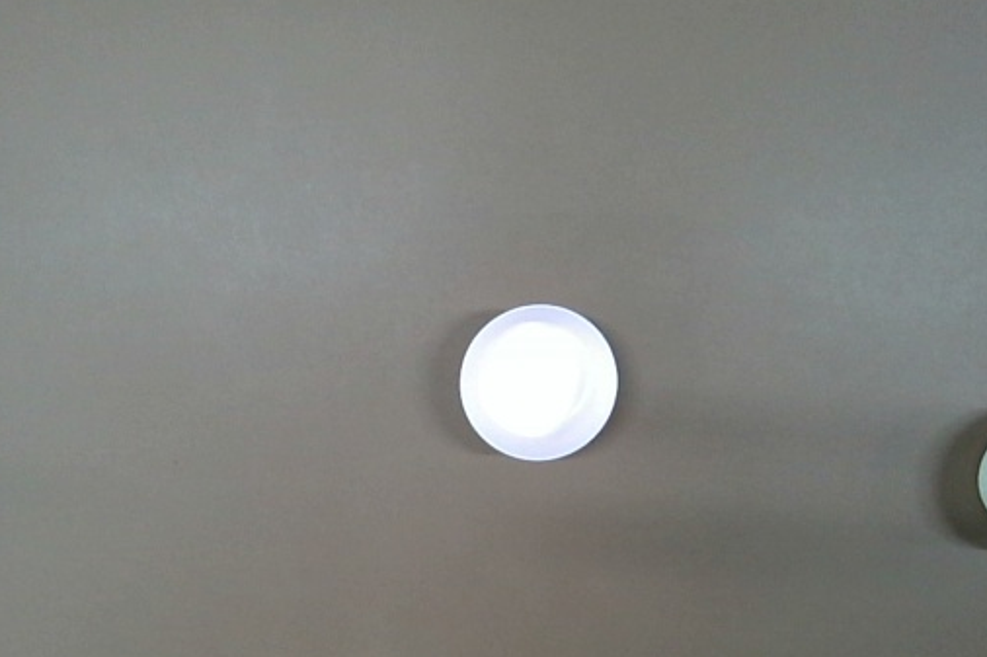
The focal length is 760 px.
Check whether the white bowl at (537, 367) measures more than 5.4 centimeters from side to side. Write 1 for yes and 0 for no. 1
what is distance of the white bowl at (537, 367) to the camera 61.7 centimeters
